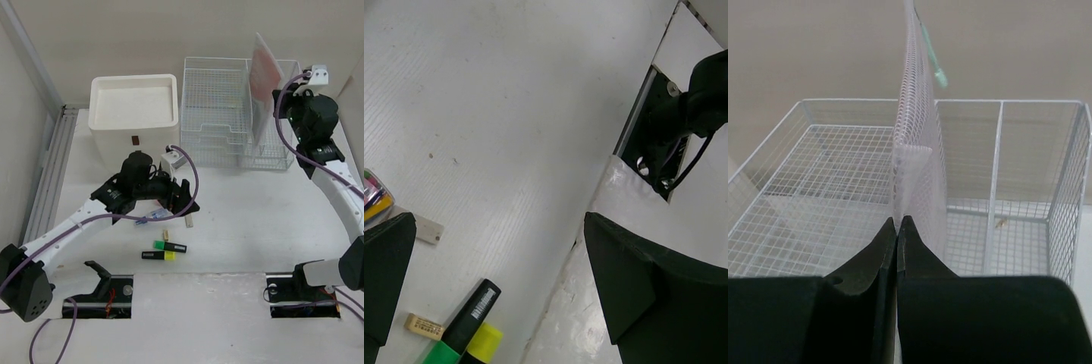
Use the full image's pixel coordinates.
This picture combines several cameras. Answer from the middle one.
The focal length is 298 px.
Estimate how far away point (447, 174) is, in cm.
32.3
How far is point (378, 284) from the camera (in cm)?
10.7
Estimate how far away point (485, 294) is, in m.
0.307
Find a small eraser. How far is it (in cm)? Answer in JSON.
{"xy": [425, 327], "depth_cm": 26.9}
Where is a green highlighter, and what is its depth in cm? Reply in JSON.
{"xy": [462, 322], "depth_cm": 29.2}
